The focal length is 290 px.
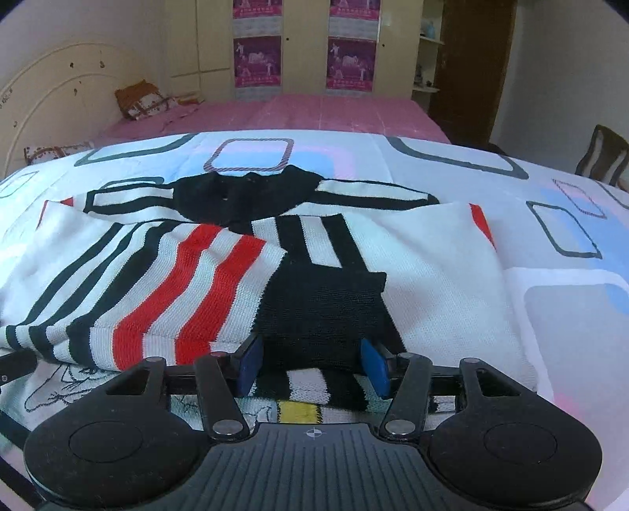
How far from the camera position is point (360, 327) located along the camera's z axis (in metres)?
0.171

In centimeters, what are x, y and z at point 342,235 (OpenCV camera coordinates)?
(2.6, -3.1, 23.8)

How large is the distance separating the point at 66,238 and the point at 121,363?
204 millimetres

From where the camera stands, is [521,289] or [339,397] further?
[521,289]

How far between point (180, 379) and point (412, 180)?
0.334 m

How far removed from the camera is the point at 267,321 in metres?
0.173

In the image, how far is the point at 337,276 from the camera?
0.651 ft

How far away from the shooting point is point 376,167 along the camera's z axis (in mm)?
357

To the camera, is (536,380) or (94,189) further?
(94,189)

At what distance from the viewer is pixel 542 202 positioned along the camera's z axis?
1.070 ft

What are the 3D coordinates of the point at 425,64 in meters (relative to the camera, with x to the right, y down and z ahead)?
(1.084, -1.979, 2.129)

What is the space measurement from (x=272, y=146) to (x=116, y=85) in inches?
71.28

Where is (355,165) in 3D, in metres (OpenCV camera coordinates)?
(0.058, -0.138, 0.359)

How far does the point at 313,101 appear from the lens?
1590 mm

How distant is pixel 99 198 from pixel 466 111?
3289 millimetres

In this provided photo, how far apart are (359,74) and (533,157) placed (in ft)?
5.929

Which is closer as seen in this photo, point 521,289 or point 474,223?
point 521,289

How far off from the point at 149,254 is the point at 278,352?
0.449 ft

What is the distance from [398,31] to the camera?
1.715 metres

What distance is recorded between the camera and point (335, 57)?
194.0 centimetres

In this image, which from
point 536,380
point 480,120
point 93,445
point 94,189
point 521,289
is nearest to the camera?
point 93,445

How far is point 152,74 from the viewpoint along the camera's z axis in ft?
5.519

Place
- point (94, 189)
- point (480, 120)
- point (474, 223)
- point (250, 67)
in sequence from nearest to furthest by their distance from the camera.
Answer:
point (474, 223) → point (94, 189) → point (250, 67) → point (480, 120)
